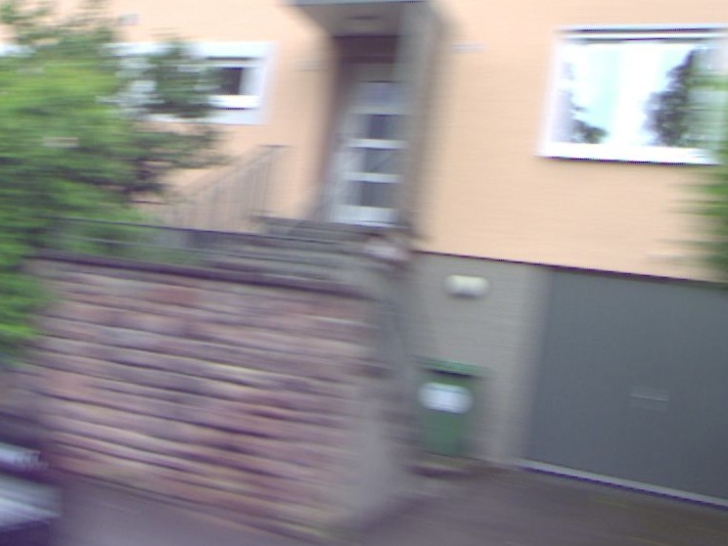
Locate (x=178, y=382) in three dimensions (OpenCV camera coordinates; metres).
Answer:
(-1.41, 0.81, 7.58)

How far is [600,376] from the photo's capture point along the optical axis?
1157 cm

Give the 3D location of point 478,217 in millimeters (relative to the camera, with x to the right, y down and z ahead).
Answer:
(1251, -613, 12155)

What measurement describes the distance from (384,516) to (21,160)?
4.13m

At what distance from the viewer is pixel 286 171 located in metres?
13.0

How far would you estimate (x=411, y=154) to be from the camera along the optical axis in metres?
11.6

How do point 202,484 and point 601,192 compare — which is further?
point 601,192

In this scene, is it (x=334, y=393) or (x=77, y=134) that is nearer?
(x=334, y=393)

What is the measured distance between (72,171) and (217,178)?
3.90m

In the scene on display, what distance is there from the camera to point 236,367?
7424 millimetres

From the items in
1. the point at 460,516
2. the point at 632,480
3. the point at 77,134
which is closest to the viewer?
the point at 77,134

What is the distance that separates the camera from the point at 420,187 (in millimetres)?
12067

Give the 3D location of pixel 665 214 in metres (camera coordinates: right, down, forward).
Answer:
(3.08, -0.58, 11.54)

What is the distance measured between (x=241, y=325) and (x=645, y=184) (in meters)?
5.80

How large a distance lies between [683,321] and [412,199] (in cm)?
305

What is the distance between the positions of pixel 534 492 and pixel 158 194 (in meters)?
4.98

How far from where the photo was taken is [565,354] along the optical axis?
11700 mm

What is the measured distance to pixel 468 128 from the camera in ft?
40.4

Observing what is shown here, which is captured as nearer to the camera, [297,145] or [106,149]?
[106,149]

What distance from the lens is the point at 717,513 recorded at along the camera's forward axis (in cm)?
1098

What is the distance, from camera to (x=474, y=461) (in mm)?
11219

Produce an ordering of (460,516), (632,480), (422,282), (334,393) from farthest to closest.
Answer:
(422,282), (632,480), (460,516), (334,393)

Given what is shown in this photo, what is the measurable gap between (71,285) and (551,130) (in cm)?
621
